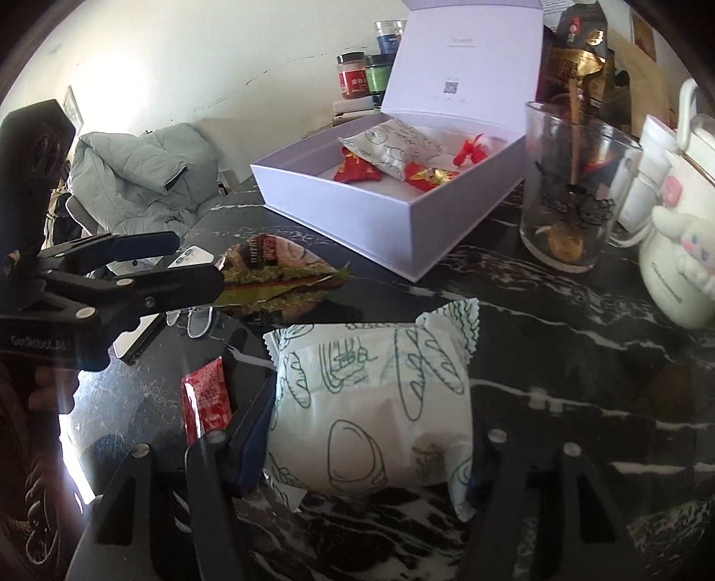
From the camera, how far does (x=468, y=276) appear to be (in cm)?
17.6

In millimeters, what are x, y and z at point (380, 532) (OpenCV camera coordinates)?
(12, 100, 93)

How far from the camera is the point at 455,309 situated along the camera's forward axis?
0.359 feet

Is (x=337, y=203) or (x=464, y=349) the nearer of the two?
(x=464, y=349)

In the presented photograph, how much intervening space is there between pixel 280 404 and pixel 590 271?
0.749ft

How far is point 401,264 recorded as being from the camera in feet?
0.593

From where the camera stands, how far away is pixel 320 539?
0.094 meters

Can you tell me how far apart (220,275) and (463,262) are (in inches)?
6.20

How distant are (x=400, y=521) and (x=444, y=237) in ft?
0.568

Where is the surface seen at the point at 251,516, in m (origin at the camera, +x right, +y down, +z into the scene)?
(-0.053, 0.106, 0.104)

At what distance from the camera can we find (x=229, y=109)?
1.991 ft

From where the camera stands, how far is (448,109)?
0.867ft

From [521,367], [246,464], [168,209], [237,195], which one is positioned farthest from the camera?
[168,209]

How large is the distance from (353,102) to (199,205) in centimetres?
62.1

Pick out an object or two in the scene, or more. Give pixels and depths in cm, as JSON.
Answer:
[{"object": "bread pack", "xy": [373, 406], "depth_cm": 7.8}]

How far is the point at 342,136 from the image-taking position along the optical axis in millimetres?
317

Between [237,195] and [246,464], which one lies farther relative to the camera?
[237,195]

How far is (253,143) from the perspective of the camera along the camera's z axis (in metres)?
0.690
